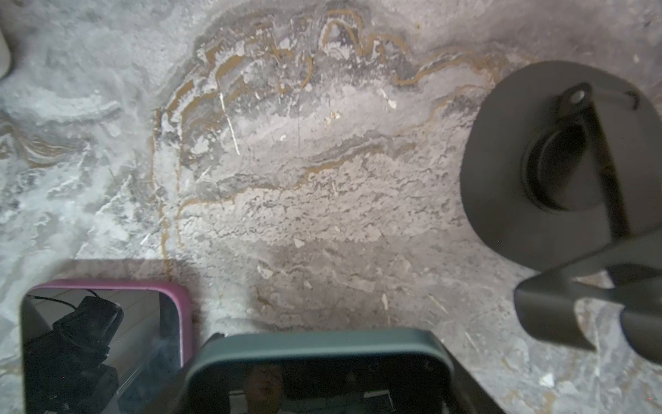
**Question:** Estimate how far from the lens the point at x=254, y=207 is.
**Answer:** approx. 110 millimeters

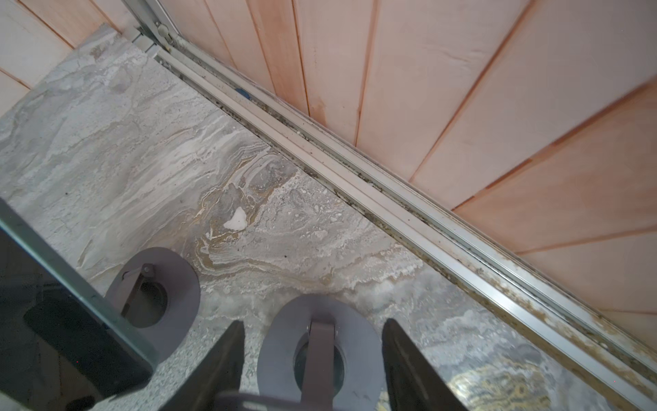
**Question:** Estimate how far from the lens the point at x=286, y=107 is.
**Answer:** approx. 287 millimeters

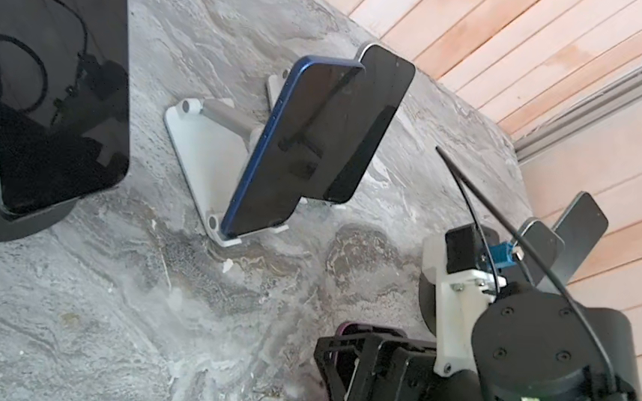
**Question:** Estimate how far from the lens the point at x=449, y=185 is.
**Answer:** approx. 693 millimeters

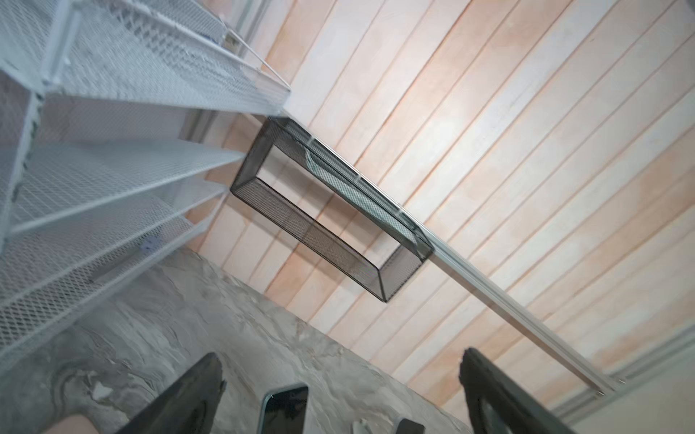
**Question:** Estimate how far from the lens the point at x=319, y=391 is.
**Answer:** approx. 530 millimeters

